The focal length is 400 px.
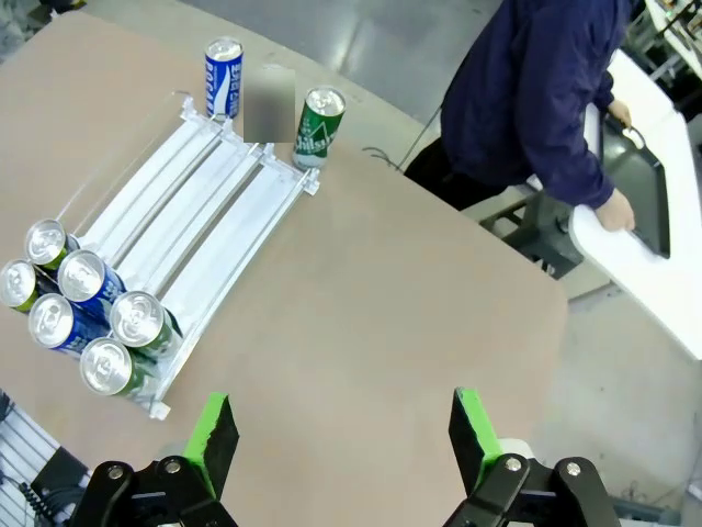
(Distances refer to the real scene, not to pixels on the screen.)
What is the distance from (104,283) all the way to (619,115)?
116.3 cm

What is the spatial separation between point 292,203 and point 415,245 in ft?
0.61

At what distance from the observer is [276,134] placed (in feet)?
1.83

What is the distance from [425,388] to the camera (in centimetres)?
51.7

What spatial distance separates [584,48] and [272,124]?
0.53m

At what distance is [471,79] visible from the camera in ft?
2.46

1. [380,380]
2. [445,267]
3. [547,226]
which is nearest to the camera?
[380,380]

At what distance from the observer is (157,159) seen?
1.677 feet

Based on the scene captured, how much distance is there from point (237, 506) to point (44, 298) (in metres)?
0.32

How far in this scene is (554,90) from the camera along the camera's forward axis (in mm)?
563

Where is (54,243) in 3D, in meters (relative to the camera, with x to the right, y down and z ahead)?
(-0.306, -0.032, 0.329)

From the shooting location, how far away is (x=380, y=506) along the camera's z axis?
17.78 inches

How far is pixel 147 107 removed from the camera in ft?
1.77

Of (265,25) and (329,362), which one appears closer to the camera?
(329,362)

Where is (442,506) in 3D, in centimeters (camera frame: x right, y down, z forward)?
(12.3, 31.6, 47.0)

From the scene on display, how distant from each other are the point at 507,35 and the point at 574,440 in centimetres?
174.0

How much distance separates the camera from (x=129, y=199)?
0.48 m

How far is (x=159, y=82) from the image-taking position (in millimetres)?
558

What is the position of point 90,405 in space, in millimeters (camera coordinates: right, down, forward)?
(-322, 162, 398)

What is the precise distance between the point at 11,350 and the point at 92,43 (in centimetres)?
56.7

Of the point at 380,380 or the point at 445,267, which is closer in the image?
the point at 380,380

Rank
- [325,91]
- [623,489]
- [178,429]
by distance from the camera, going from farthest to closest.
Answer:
[623,489] → [325,91] → [178,429]

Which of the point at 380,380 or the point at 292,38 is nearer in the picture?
the point at 380,380
